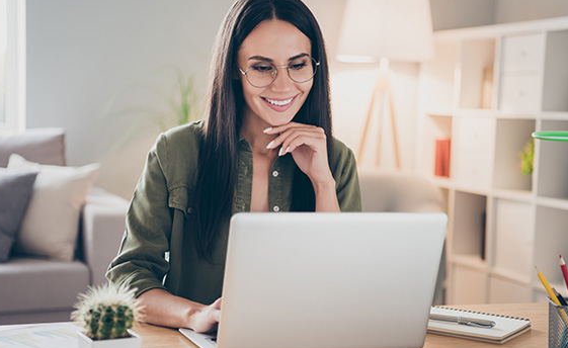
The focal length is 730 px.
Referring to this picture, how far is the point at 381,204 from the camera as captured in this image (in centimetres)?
238

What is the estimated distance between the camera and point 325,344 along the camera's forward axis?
104 cm

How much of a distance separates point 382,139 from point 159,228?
9.66 feet

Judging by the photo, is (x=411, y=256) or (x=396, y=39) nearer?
(x=411, y=256)

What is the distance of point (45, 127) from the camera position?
3593mm

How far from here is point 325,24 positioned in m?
4.09

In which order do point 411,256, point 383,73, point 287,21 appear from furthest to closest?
point 383,73 > point 287,21 > point 411,256

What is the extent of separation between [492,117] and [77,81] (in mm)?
2046

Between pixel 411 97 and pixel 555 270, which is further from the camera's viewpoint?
pixel 411 97

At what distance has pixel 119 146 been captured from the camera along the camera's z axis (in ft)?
12.1

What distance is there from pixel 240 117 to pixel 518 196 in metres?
2.08

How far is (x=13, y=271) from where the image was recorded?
2.71 metres

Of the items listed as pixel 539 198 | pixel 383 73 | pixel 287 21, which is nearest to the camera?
pixel 287 21

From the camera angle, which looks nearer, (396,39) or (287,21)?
(287,21)

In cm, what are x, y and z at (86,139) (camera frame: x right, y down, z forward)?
(-99, -18, 366)

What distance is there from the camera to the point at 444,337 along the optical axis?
1.22m

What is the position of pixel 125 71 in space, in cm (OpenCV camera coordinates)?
(-81, -52, 369)

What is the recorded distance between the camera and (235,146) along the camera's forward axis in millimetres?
1566

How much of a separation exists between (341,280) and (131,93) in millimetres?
2884

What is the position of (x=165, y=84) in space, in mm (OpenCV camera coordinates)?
(-614, -464, 3767)

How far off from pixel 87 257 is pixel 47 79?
1106 millimetres

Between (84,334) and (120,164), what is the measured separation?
9.37 ft

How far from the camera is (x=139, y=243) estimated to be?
1.42m
